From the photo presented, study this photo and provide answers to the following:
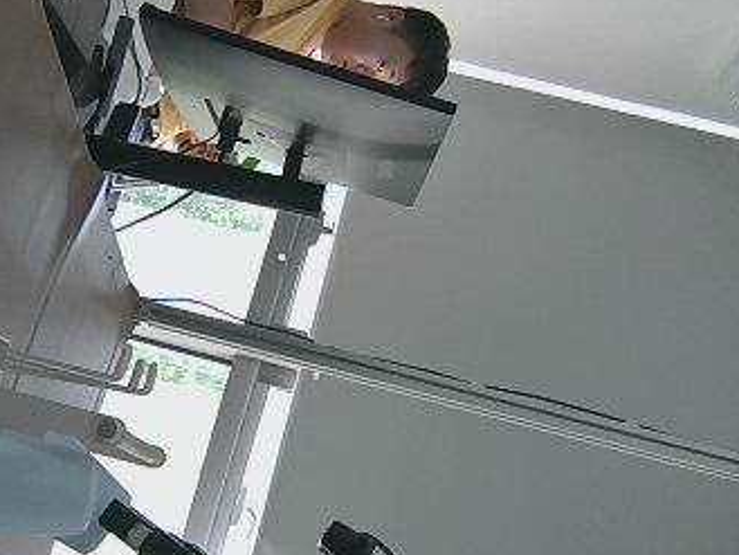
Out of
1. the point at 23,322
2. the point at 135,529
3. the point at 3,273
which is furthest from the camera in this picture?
the point at 23,322

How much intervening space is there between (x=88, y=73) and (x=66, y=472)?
61.0 centimetres

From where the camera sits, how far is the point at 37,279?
97.3 cm

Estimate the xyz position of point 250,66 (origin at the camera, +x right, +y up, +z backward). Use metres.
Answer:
(-0.117, 0.207, -1.025)

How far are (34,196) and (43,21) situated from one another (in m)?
0.163

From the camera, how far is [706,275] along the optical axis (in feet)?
9.600

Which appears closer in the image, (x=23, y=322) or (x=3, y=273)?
(x=3, y=273)

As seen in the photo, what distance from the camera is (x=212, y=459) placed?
9.099 feet

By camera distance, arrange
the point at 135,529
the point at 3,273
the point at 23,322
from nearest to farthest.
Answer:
the point at 135,529 → the point at 3,273 → the point at 23,322

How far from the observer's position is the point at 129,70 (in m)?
1.449

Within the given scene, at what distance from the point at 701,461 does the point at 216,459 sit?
1603 millimetres

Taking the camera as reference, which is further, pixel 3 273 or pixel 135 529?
pixel 3 273

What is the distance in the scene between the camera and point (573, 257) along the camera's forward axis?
2923mm

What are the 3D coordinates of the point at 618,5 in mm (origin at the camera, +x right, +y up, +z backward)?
(599, 659, -2654)

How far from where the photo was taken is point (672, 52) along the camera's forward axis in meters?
2.784

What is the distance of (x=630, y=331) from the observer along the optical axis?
287.7 cm

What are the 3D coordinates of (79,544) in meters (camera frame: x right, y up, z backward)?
(-0.208, -0.193, -0.730)

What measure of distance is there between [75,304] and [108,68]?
293 millimetres

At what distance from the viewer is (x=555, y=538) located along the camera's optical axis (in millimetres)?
2631

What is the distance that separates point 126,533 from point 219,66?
0.509 meters

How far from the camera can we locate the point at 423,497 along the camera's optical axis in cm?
263.8

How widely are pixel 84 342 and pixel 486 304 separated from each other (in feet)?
5.853
